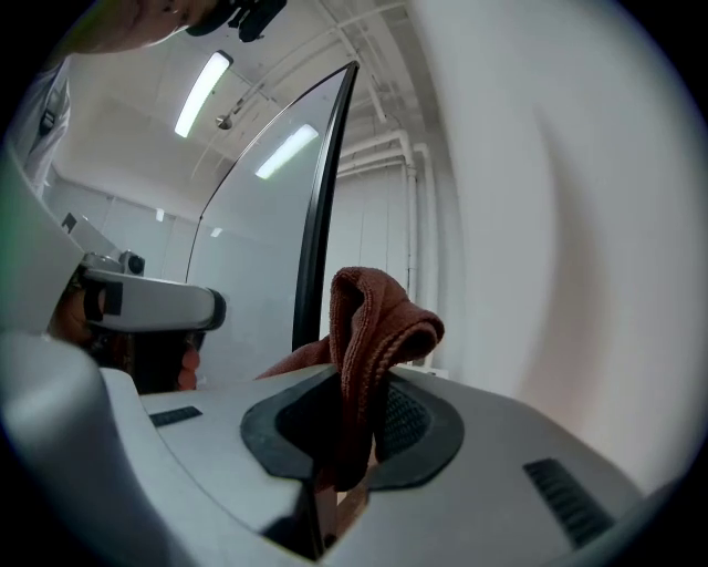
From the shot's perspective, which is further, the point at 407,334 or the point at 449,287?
the point at 449,287

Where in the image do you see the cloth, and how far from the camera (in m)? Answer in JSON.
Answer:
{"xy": [371, 344], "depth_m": 0.083}

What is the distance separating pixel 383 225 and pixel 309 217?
1643 millimetres

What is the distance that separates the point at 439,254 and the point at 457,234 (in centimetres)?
24.5

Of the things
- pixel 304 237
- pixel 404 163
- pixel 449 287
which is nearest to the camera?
pixel 304 237

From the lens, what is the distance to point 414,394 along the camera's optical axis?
66 mm

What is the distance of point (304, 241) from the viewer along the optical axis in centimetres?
14.1

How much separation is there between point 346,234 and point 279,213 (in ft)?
5.78

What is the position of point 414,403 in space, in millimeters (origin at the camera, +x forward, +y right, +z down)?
(64, 28, 56)

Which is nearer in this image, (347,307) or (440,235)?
(347,307)

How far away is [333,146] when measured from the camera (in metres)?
0.15

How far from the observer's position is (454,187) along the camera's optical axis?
1.37 meters

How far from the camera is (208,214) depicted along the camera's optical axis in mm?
609

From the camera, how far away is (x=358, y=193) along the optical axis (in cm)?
186.4

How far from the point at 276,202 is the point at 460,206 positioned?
158.9 cm

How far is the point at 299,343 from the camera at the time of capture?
12.7 cm

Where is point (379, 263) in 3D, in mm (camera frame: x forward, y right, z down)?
(1630, 254, -184)

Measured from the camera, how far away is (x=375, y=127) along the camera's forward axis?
1.74 metres
